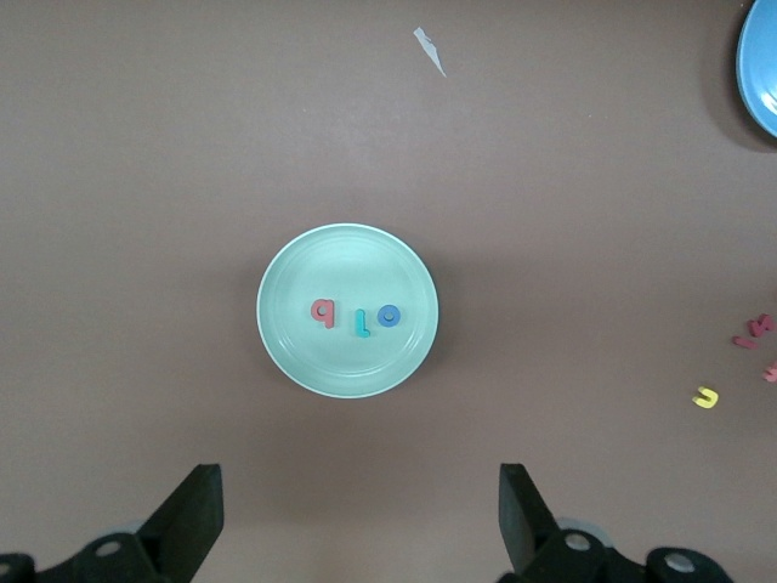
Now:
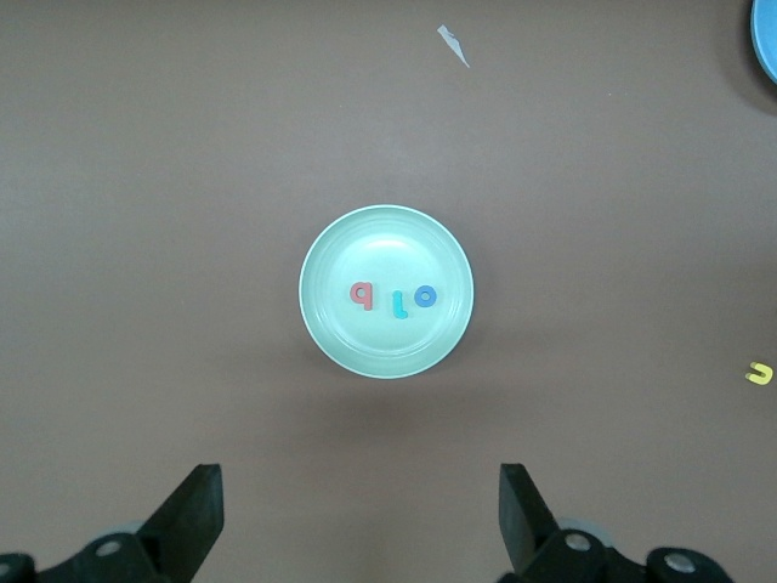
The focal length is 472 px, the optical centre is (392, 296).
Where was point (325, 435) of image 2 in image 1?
[283, 450]
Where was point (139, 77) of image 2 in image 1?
[73, 61]
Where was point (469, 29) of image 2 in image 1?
[447, 34]
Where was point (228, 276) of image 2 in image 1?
[181, 288]
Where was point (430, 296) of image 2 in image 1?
[393, 316]
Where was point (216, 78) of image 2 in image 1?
[165, 70]
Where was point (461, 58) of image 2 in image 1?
[438, 66]
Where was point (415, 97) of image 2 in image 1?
[387, 106]
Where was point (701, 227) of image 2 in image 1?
[667, 256]
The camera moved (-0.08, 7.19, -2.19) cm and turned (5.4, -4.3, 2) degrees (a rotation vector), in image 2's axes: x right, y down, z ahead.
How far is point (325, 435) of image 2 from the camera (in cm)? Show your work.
Match in image 1: (283, 450)
Lens distortion: small
With the camera's turn undone = (283, 450) rotated by (-5.4, 4.3, -2) degrees = (323, 502)
Disparity in y = 502 - 435 = 67 px
Pixels from centre = 502 - 296 = 206 px
Depth = (focal length · move down - pixels from centre · move ahead) / disparity = (472 · 7.19 - 206 · (-2.19)) / 67 = (3393.68 - (-451.14)) / 67 = 3844.82 / 67 = 57.4 cm
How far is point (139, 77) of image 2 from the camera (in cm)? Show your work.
Match in image 1: (73, 61)
Lens distortion: small
With the camera's turn undone = (73, 61) rotated by (-5.4, 4.3, -2) degrees = (127, 133)
Disparity in y = 133 - 77 = 56 px
Pixels from centre = 133 - 296 = -163 px
Depth = (focal length · move down - pixels from centre · move ahead) / disparity = (472 · 7.19 - (-163) · (-2.19)) / 56 = (3393.68 - 356.97) / 56 = 3036.71 / 56 = 54.2 cm
